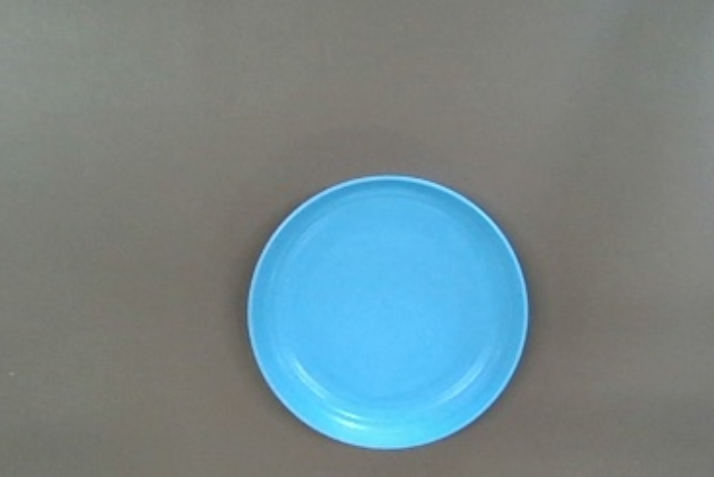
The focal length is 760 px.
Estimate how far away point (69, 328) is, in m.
0.57
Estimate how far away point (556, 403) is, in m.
0.57
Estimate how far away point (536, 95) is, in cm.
52.7
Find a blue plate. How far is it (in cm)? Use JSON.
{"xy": [385, 315], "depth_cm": 55.4}
